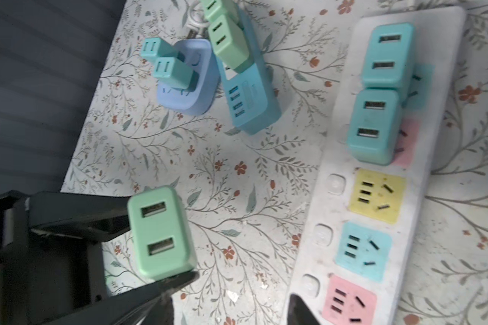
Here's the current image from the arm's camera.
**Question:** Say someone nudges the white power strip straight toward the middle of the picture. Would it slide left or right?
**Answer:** left

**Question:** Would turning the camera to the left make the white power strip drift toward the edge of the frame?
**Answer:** yes

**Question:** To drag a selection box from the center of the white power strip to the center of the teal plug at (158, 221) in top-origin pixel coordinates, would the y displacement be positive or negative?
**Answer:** positive

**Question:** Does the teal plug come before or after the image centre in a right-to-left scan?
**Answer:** after

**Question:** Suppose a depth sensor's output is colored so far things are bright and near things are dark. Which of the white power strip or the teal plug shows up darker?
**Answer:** the teal plug

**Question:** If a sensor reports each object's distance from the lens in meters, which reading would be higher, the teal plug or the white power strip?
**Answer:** the white power strip

